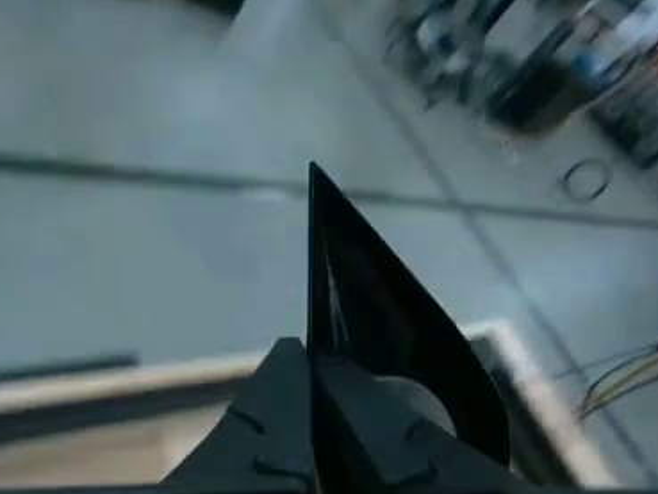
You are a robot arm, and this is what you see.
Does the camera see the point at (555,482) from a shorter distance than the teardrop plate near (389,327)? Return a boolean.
False

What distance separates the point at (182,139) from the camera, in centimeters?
212.0 centimeters, roughly.

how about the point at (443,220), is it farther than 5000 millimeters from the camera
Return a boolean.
False

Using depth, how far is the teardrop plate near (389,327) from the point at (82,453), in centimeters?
Estimated: 34.1 centimeters.

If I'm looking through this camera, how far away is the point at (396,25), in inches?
It's 170.5 inches away.

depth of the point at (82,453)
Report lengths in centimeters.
The camera is 37.3 centimeters from the point at (82,453).

